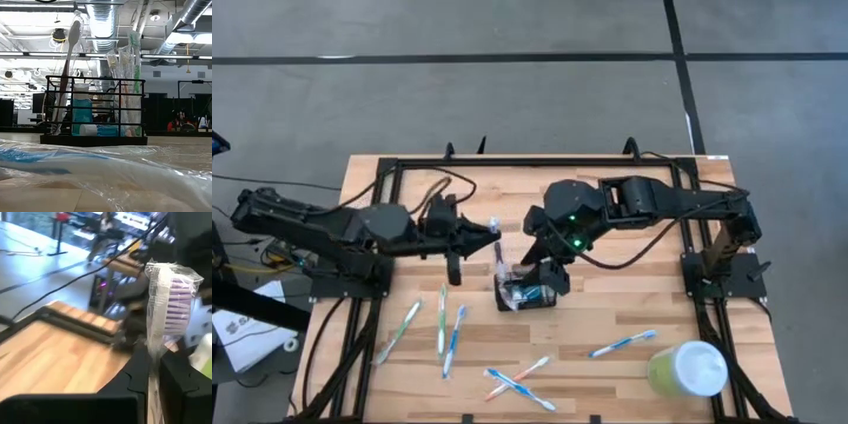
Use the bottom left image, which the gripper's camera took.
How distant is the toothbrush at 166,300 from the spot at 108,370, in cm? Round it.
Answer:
55
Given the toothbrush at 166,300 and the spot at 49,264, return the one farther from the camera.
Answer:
spot at 49,264
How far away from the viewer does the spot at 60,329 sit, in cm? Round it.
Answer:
76
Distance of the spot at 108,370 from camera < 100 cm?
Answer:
yes
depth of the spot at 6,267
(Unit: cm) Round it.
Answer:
344
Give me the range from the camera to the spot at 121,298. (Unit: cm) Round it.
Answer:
18
